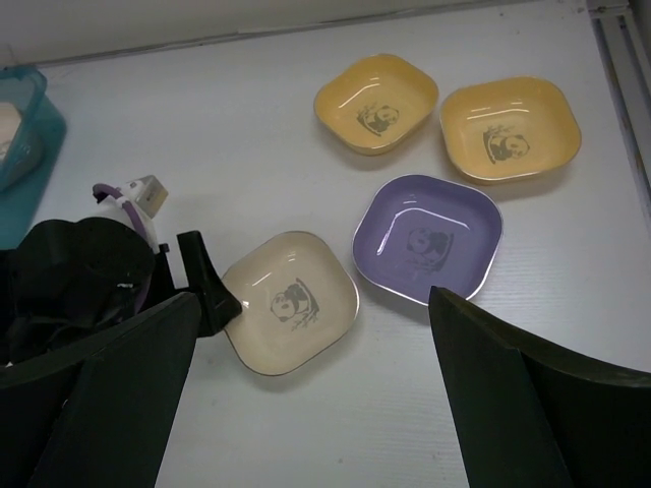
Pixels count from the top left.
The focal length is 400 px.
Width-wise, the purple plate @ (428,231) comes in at 14.2 cm.
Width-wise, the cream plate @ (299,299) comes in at 14.9 cm.
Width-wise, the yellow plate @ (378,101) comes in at 13.6 cm.
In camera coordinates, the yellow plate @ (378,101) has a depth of 55.7 cm.
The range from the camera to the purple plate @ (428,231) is 46.0 cm.
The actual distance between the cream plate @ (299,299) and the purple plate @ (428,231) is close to 16.7 cm.
